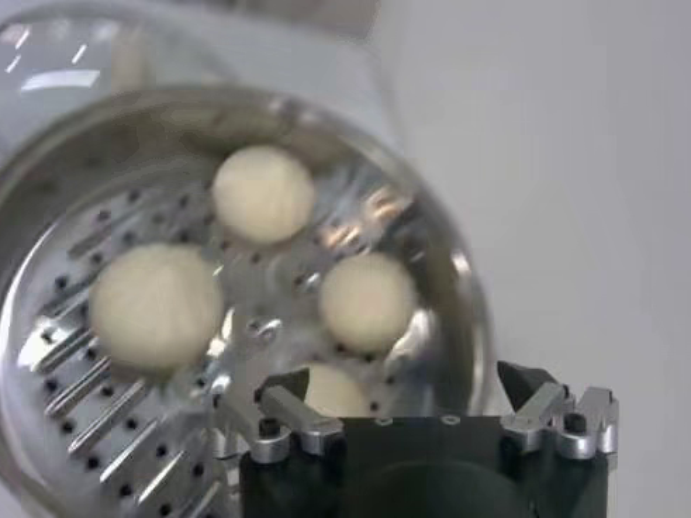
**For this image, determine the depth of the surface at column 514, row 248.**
Approximately 53.6 centimeters

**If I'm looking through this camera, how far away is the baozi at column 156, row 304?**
Approximately 27.6 centimeters

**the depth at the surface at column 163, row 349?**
Approximately 27.8 centimeters

